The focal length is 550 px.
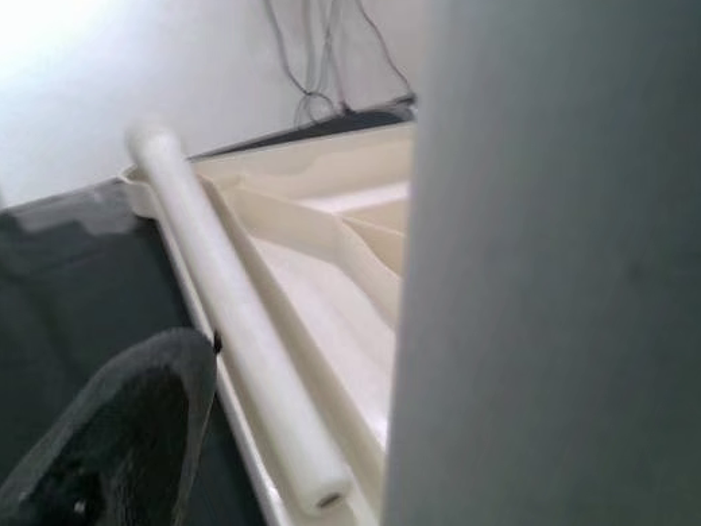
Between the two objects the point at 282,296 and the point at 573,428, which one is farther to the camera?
the point at 282,296

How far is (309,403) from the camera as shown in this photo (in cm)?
26.4

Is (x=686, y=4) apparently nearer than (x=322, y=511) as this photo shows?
Yes

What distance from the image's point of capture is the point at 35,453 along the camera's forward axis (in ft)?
0.21

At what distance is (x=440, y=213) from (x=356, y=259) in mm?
309

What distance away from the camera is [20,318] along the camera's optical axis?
35.3 centimetres

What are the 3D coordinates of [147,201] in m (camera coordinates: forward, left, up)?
(0.450, 0.169, 0.052)

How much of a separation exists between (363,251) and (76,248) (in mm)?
235

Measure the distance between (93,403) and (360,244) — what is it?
30.7cm

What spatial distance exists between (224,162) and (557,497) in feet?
1.58

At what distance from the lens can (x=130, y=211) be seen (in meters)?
0.48

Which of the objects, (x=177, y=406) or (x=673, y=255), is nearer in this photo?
(x=673, y=255)

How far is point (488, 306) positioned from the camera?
2.05 inches

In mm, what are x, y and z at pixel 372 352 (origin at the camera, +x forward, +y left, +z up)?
(298, -12, -49)

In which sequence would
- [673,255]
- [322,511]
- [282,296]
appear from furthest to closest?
[282,296]
[322,511]
[673,255]

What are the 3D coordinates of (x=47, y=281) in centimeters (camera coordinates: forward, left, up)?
(39.1, 22.2, -1.3)

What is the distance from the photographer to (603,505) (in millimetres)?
56

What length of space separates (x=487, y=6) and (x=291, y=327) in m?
0.28

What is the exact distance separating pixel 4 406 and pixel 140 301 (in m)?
0.11

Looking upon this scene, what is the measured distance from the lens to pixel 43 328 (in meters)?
0.35

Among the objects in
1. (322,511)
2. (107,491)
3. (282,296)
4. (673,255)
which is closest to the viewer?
(673,255)

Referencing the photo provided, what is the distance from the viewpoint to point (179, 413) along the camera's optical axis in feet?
0.28

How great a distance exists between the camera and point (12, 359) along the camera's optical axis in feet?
1.05
